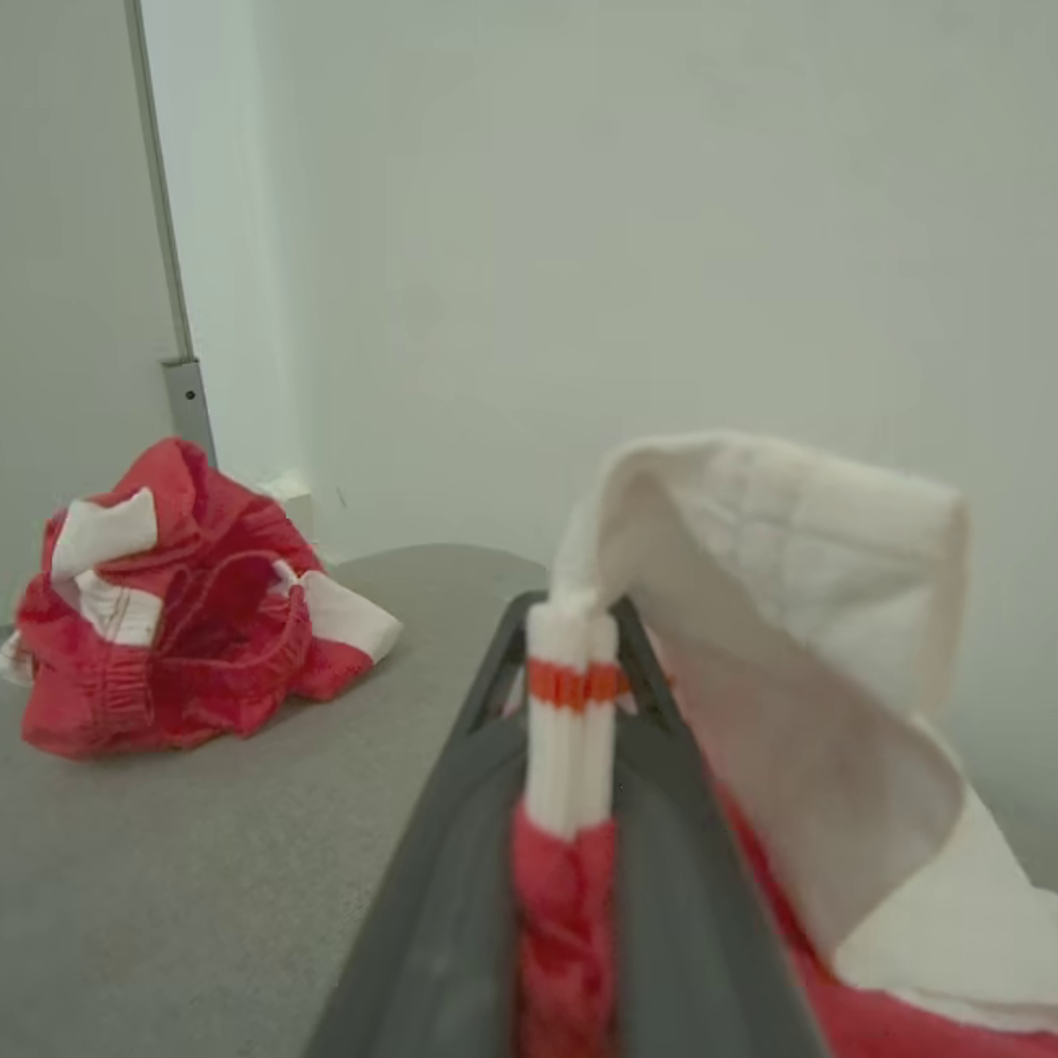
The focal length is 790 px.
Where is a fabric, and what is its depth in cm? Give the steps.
Pixel: (189, 623)
Opposite edges: (51, 520), (258, 727)
Size in pixels = √((258 - 51)² + (727 - 520)²) = 293 px
Physical size ≈ 12.5 cm
Depth = focal length × physical size / size in pixels = 790 × 12.5 / 293 = 33.7 cm
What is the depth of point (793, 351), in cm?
54.7
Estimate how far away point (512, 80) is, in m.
0.659
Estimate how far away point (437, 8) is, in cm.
69.4
